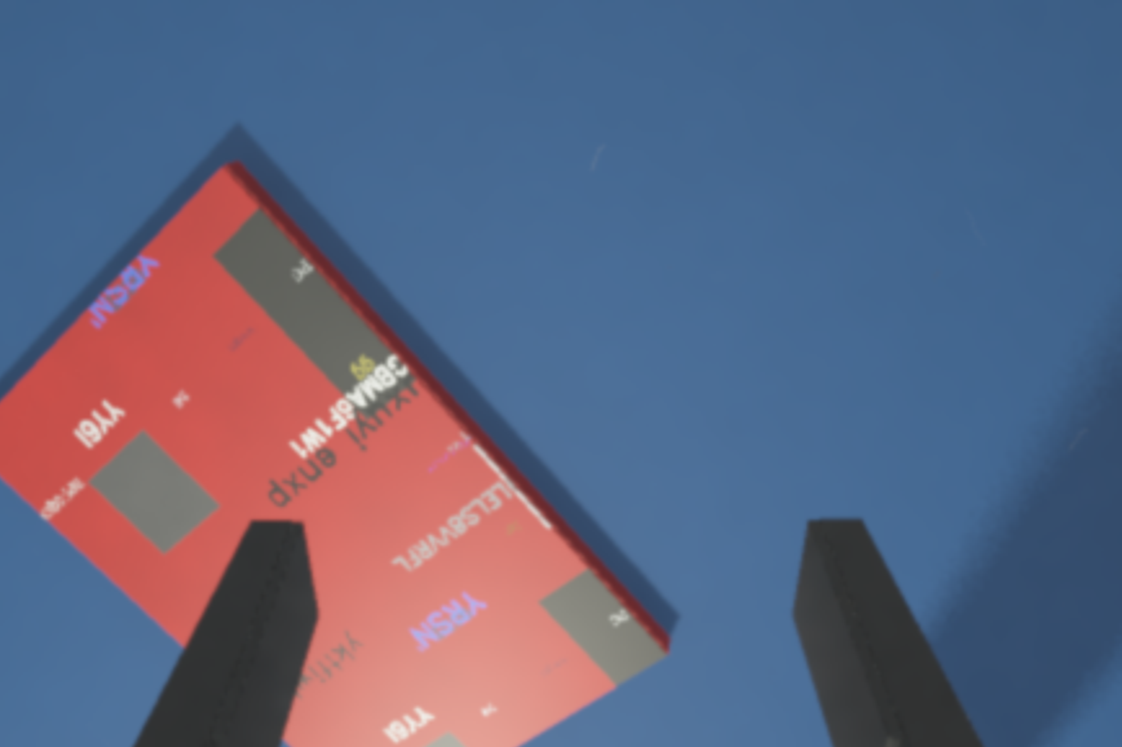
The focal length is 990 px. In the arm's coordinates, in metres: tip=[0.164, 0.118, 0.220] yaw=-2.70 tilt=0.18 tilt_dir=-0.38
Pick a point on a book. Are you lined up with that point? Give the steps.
Book: pixel (345, 445)
Where the gripper would land: (634, 241)
Offset right in the image: about -0.094 m
Offset up in the image: about -0.068 m
Image right, in the arm's axes = (cos(yaw), sin(yaw)) = (cos(-2.70), sin(-2.70)) = (-0.904, -0.427)
Image up, in the arm's axes = (-sin(yaw), cos(yaw)) = (0.427, -0.904)
Move = offset right * image right + offset up * image up = -0.094 * (-0.904, -0.427) + (-0.068) * (0.427, -0.904) = (0.056, 0.102) m
Target = tip + move = (0.164, 0.118) + (0.056, 0.102) = (0.220, 0.220) m
Distance to move = sqrt(0.056^2 + 0.102^2) = 0.116 m
Lined up (within 0.02 m)? 0.116 >= 0.02, so no
